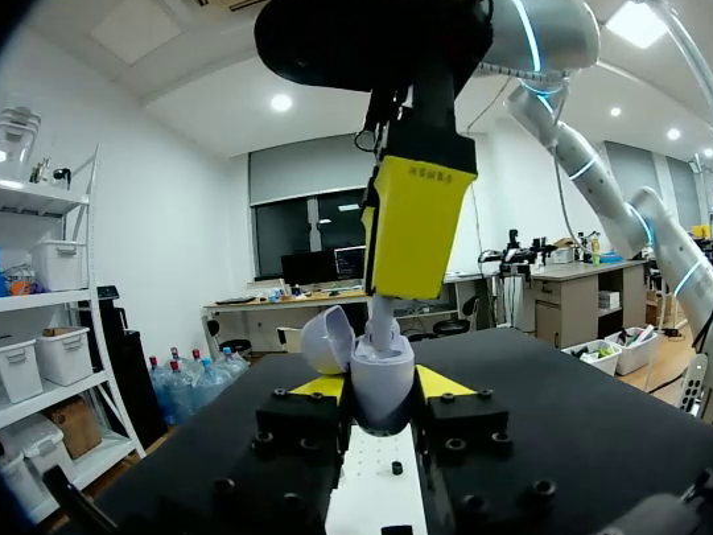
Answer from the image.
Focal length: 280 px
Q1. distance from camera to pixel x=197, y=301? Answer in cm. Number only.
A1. 240.2

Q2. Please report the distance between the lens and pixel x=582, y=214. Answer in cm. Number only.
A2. 249.1

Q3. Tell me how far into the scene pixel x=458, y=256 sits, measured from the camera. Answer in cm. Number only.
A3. 291.0

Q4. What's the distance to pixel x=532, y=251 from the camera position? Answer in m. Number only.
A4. 1.783

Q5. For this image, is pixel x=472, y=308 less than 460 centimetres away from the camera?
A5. Yes.

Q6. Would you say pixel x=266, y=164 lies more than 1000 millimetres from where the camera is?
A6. Yes.

